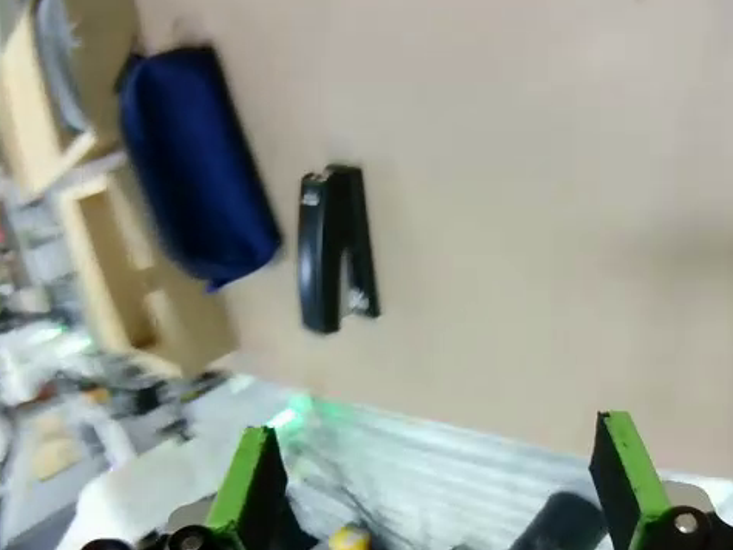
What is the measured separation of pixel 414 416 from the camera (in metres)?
0.459

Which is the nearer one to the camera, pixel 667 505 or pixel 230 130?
pixel 667 505

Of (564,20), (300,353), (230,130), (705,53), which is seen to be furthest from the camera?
(300,353)

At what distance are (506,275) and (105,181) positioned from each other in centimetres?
44.5

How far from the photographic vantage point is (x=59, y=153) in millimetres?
661

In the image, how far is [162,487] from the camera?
0.763m

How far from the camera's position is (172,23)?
0.503 metres

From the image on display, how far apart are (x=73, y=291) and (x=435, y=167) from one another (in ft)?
6.916

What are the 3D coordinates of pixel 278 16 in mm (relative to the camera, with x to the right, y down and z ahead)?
(-67, -192, 387)

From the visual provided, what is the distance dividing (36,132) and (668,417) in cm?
80.9

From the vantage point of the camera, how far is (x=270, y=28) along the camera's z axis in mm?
399

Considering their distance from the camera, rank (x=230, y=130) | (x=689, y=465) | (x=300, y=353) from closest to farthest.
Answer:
1. (x=689, y=465)
2. (x=230, y=130)
3. (x=300, y=353)

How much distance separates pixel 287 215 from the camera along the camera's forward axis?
47.4 centimetres

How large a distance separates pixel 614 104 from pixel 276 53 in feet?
0.862

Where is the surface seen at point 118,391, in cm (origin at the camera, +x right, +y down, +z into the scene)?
(-100.5, 46.0, 208.9)

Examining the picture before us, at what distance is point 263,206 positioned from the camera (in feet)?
1.581

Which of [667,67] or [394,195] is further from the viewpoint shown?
[394,195]

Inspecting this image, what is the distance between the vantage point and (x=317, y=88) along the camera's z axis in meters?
0.387

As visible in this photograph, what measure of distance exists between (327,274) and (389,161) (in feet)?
0.289

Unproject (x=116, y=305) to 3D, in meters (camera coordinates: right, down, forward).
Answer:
(-0.340, 0.039, 0.716)

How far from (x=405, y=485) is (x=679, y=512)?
73.1 cm

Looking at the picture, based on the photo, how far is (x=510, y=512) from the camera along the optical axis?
24.96 inches
